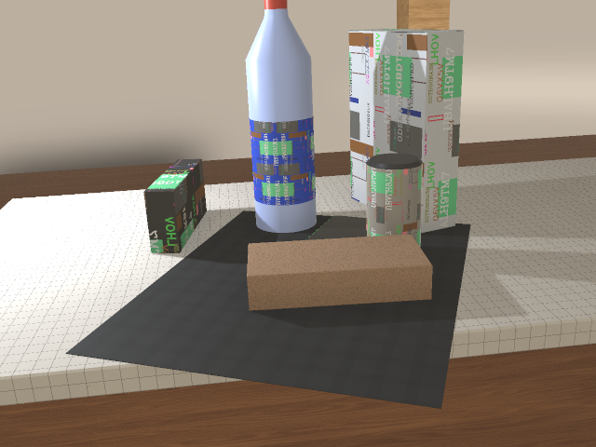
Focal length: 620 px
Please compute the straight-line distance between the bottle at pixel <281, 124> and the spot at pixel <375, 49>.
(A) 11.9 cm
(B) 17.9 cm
B
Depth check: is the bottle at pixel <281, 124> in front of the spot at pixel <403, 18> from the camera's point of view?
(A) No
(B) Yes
B
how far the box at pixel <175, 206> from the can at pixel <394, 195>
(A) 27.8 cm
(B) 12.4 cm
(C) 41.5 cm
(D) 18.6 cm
A
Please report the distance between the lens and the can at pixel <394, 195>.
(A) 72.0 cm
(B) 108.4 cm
A
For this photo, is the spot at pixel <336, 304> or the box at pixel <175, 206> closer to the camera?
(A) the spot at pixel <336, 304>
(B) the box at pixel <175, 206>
A
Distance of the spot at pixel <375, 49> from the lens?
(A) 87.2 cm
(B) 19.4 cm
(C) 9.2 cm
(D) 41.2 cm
A
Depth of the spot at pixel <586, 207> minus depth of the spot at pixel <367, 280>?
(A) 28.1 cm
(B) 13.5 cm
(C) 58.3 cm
A
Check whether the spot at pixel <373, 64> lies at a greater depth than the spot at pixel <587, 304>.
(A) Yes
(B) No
A
